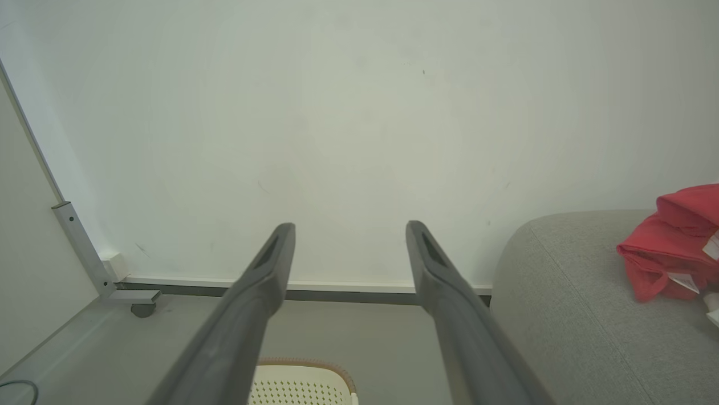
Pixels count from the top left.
From where the picture was taken, the spot at (155,181) is about 73.6 cm away.
As far as I can tell, the spot at (261,164) is 67.2 cm from the camera.
From the viewpoint of this photo, the spot at (158,197) is 75.2 cm away.
Comparing the spot at (145,131) with the spot at (620,200), the object at greater depth is the spot at (145,131).
The z-distance from the camera to the spot at (626,146) is 53.2 cm.
